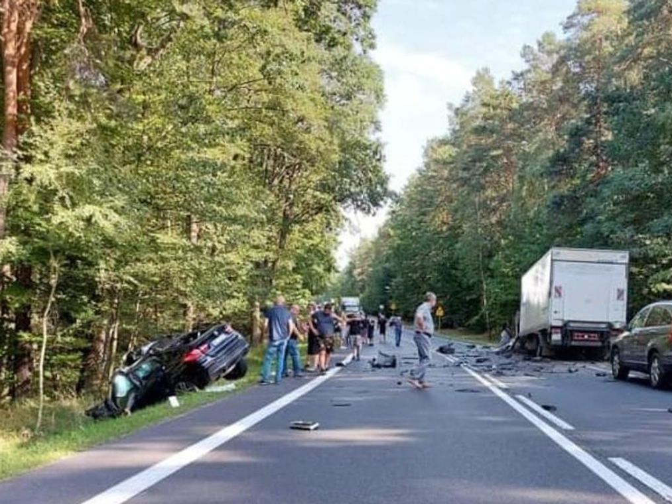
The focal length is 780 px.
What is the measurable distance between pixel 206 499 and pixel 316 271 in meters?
38.9

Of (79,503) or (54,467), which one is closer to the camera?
(79,503)

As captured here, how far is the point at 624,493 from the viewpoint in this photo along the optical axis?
19.7 ft

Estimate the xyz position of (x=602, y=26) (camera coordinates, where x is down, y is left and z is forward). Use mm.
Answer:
(-12592, -14829, 43457)

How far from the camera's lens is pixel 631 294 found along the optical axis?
1475 inches

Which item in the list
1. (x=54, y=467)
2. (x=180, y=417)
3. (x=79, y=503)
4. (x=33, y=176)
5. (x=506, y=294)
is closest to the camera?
(x=79, y=503)

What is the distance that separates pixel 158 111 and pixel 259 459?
38.8ft

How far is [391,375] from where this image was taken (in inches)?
724

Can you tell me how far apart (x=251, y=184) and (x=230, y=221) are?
332cm

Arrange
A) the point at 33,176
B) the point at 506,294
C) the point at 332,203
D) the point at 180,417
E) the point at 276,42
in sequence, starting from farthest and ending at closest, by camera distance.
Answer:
the point at 506,294 → the point at 332,203 → the point at 276,42 → the point at 33,176 → the point at 180,417

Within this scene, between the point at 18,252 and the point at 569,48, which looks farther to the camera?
the point at 569,48

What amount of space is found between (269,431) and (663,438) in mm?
4513

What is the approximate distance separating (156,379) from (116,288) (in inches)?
155

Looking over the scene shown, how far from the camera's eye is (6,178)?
13633mm

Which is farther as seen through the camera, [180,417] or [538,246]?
[538,246]

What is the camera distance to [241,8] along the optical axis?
59.3ft

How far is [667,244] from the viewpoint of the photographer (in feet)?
107

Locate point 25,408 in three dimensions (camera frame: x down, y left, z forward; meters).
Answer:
(3.22, 6.37, 15.98)

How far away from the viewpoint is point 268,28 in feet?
61.5

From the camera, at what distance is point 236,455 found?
25.4 feet

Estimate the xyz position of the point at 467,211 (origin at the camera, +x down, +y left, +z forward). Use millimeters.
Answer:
(-3277, -10725, 63639)

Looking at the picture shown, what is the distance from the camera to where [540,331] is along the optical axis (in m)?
25.8

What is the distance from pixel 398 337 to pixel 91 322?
80.6ft
